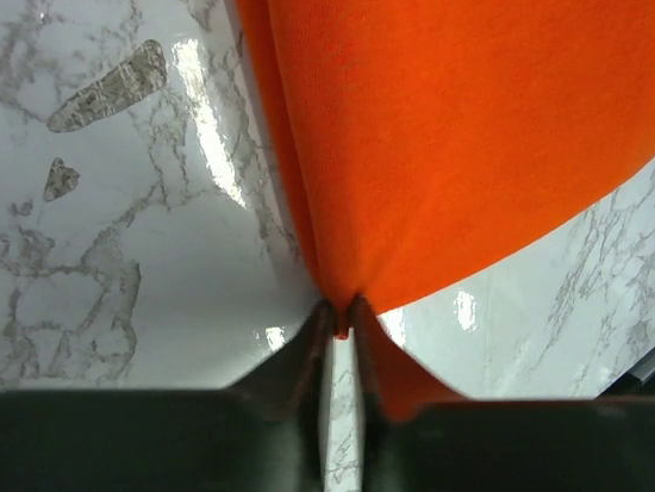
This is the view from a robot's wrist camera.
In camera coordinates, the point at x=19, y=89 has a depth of 8.8 cm.
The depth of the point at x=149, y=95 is 9.9 cm.
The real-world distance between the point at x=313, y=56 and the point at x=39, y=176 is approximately 6.3 cm.
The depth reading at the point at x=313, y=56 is 10.7 cm.
